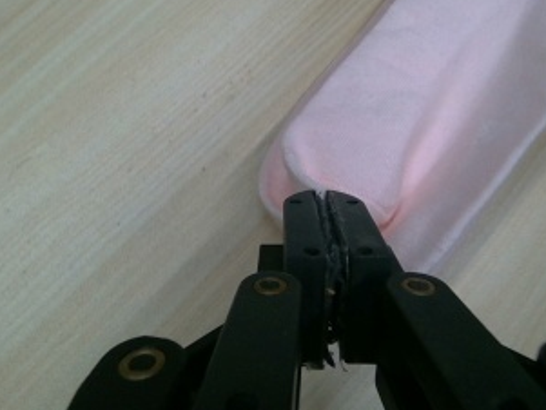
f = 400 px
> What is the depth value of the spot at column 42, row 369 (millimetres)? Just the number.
123
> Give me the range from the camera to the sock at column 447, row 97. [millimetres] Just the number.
150
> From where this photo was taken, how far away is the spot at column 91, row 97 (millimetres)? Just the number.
145
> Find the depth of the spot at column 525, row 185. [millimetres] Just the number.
149
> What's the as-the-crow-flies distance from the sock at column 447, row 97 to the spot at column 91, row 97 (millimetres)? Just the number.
134
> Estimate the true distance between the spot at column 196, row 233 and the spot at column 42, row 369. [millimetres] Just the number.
62
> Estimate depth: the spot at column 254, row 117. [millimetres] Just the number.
148
